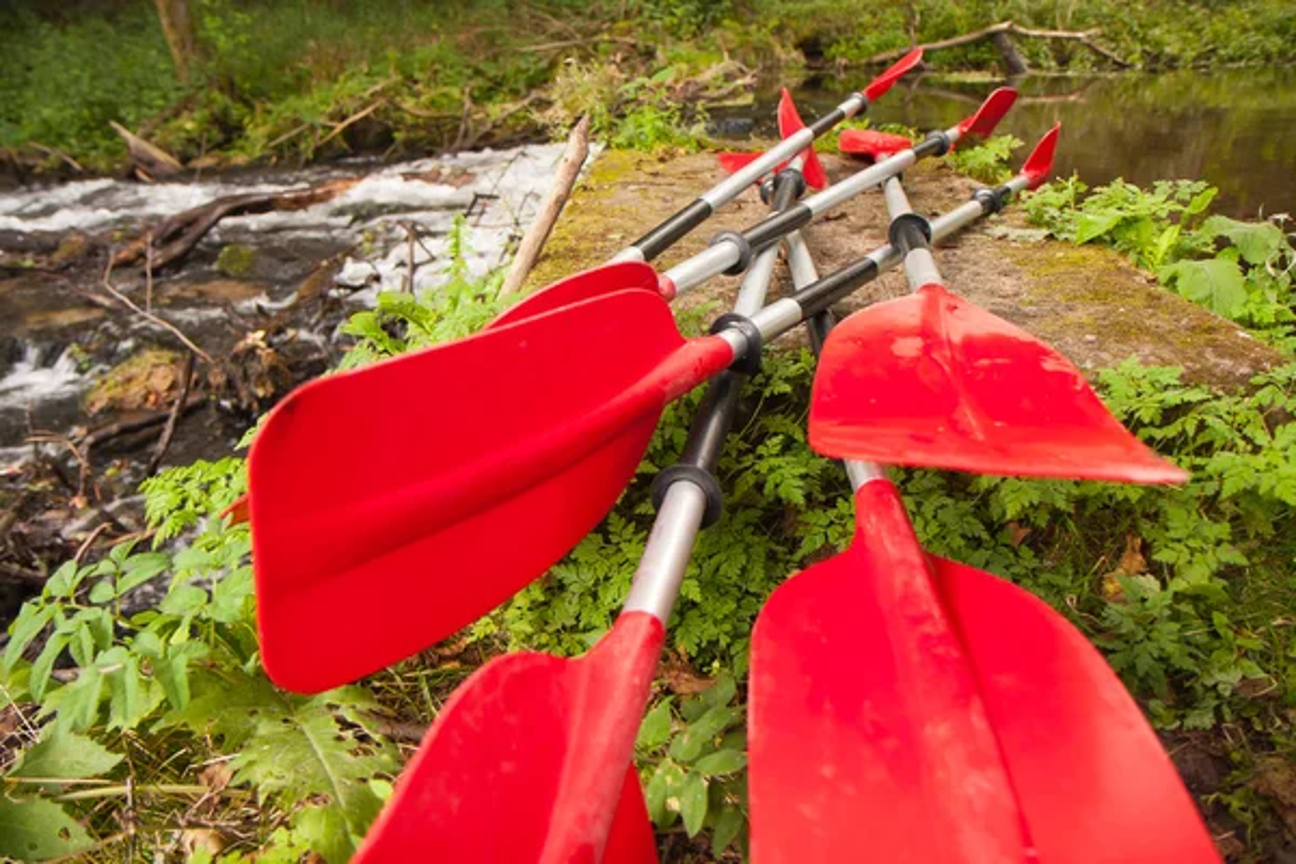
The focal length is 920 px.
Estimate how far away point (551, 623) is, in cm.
134.1
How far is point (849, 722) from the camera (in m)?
1.009
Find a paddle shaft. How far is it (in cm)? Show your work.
Pixel: (703, 450)
Edge pixels: (651, 614), (798, 160)
Size in pixels = √((798 - 651)² + (614 - 160)²) = 477 px
True size ≈ 63.4 cm
Depth = focal length · true size / size in pixels = 920 · 63.4 / 477 = 122.3 cm
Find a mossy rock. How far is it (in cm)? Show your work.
Pixel: (137, 383)
Edge pixels: (87, 405), (180, 366)
Size in pixels = √((180 - 87)² + (405 - 366)²) = 101 px
True size ≈ 31.0 cm
Depth = focal length · true size / size in pixels = 920 · 31.0 / 101 = 282.4 cm
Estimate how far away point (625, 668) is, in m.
1.022
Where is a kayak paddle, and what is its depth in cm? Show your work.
Pixel: (476, 465)
Edge pixels: (262, 588), (1007, 186)
Size in pixels = √((1007 - 262)² + (588 - 186)²) = 847 px
True size ≈ 100.3 cm
Depth = focal length · true size / size in pixels = 920 · 100.3 / 847 = 108.9 cm
